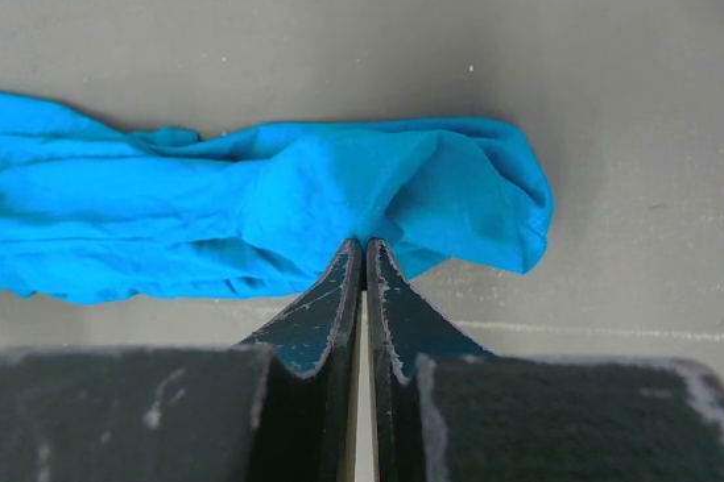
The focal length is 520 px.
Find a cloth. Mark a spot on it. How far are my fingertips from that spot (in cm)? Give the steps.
Where the fingertips would meet: pixel (365, 249), depth ~ 14.9 cm
Cloth: pixel (81, 211), depth ~ 33.9 cm
Forward = object depth - fingertip depth = 33.9 - 14.9 = 19.0 cm
Right of the fingertips ~ -19.3 cm
Down from the fingertips ~ 0.1 cm
Straight-line distance = sqrt(forward**2 + right**2 + down**2) = sqrt(19.0**2 + (-19.3)**2 + 0.1**2) = 27.1 cm
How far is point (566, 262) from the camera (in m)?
0.275
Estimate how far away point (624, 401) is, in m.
0.032
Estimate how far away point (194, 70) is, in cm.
34.8
